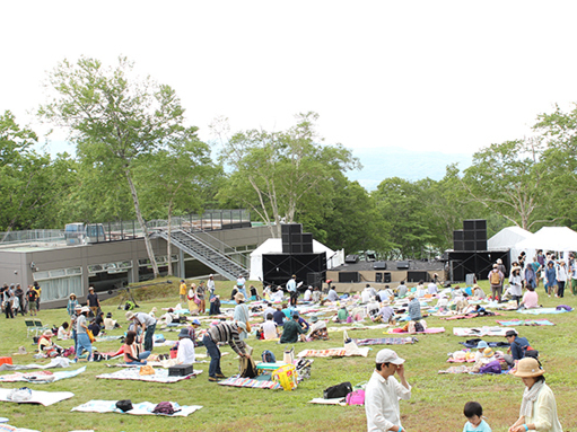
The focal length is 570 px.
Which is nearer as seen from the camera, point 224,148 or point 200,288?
point 200,288

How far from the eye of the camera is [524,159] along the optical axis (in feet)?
138

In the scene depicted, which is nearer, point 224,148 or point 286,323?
point 286,323

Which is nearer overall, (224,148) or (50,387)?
(50,387)

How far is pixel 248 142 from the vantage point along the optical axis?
4597cm

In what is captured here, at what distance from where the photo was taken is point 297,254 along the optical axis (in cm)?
3002

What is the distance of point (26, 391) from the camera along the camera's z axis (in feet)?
32.2

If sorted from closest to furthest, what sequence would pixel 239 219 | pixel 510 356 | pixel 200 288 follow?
pixel 510 356 → pixel 200 288 → pixel 239 219

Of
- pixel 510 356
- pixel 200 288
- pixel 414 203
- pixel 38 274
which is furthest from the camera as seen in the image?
pixel 414 203

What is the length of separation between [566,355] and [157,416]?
26.4ft

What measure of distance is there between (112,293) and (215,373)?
25.8 m

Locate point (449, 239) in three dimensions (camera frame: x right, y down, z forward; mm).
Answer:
(17719, 2602, 61630)

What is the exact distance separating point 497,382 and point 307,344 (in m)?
5.87

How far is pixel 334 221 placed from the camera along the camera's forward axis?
52849 mm

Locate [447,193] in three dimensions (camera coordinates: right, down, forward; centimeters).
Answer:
(1461, -207, 5145)

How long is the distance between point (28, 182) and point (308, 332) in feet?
106

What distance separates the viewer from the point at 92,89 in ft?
113

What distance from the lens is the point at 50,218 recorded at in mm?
46029

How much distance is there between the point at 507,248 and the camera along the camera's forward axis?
31026 mm

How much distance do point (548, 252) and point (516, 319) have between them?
46.4ft

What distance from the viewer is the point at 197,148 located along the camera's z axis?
3656cm

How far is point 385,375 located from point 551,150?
127 feet

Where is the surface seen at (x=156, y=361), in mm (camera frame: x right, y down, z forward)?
(-2954, 3260, 12888)
